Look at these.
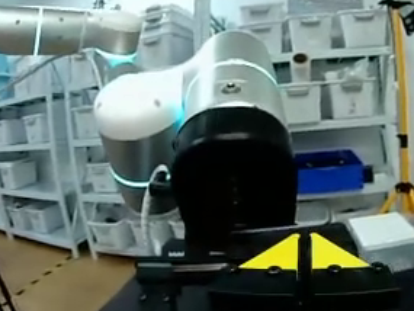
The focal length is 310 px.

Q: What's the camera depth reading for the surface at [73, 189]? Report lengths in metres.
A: 2.68
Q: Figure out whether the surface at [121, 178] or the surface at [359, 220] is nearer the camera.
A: surface at [121, 178]
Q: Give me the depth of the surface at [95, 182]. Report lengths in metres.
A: 2.34
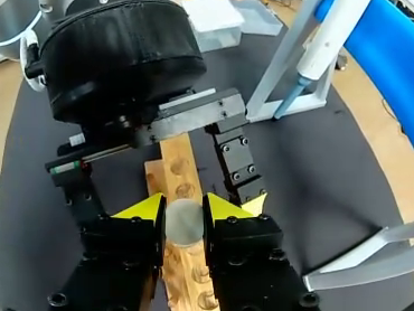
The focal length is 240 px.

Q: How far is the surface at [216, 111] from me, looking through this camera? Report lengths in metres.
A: 0.14
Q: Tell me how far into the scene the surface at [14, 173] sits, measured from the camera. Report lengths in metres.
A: 0.33
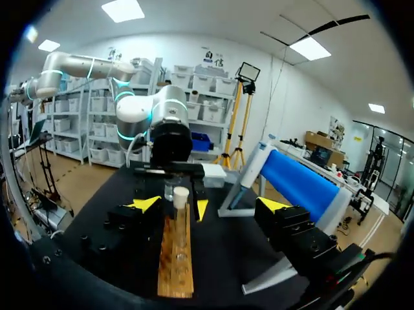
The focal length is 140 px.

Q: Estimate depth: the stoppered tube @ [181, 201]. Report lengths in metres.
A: 0.17
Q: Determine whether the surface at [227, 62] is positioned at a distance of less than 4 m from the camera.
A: yes
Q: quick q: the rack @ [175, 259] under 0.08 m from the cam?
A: no
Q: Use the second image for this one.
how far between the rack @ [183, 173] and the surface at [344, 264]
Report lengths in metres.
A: 0.26
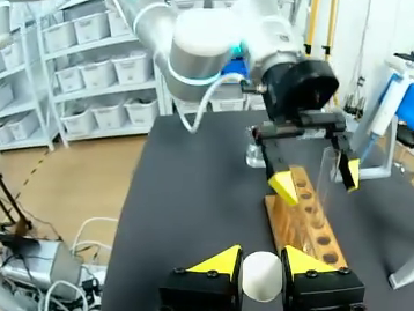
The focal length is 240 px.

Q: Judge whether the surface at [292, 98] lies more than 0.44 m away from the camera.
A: no
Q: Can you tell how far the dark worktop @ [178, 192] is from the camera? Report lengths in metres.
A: 0.53
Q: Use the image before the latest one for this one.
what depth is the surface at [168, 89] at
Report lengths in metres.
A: 0.37
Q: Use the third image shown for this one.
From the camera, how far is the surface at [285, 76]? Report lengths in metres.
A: 2.29
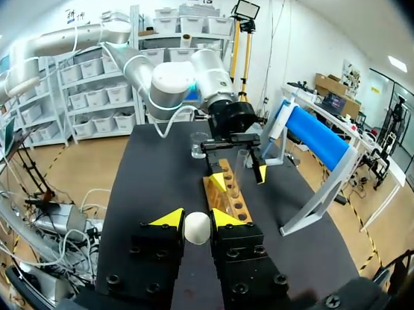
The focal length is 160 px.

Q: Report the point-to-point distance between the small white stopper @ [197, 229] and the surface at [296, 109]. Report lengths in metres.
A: 0.41
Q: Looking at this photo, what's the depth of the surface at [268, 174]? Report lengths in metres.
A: 0.55
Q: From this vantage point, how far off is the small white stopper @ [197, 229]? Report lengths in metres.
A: 0.11
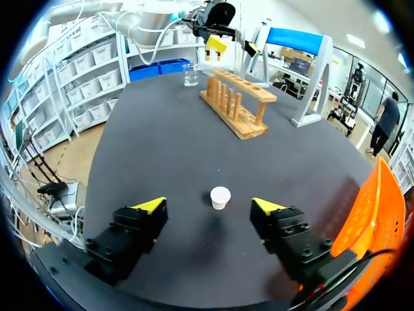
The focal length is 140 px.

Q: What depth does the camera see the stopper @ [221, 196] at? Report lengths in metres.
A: 0.14
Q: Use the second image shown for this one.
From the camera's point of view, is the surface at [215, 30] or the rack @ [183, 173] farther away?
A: surface at [215, 30]
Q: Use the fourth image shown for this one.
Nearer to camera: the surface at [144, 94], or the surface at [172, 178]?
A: surface at [172, 178]
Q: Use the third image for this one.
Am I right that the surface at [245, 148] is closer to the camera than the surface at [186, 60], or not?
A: no
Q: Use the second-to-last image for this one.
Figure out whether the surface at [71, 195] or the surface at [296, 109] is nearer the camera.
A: surface at [296, 109]
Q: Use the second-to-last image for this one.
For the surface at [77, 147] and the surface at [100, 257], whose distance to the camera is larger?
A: surface at [77, 147]
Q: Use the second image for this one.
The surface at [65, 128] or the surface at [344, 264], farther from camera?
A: surface at [65, 128]
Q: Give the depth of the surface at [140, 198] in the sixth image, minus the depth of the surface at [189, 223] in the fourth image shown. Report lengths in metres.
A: -0.29
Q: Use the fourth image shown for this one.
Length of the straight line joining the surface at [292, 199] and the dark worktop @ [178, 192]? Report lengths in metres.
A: 0.32
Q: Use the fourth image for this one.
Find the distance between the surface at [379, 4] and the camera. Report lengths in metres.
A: 1.79
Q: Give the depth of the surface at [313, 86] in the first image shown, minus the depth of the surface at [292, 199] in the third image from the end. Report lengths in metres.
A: 1.32
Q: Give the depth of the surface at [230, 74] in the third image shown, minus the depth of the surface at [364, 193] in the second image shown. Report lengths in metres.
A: 1.84
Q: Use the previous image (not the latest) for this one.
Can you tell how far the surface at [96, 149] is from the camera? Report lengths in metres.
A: 1.80
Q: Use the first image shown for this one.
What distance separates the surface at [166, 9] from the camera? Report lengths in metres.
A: 1.87
